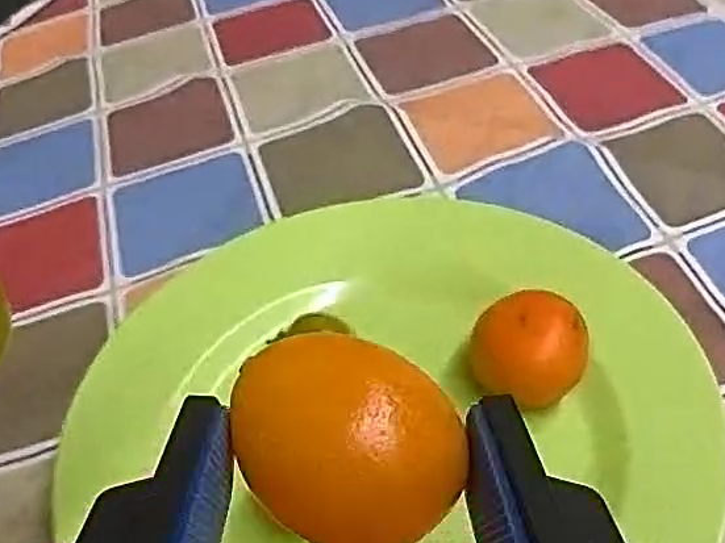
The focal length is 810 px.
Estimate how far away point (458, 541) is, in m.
0.234
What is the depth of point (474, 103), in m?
0.414
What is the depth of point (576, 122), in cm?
38.9
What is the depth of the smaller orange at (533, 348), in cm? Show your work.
Actual size ≈ 3.9 cm
Edges: (477, 321), (583, 372)
Size in pixels = √((583 - 477)² + (372 - 321)²) = 118 px
Depth = focal length · actual size / size in pixels = 810 · 3.9 / 118 = 26.8 cm
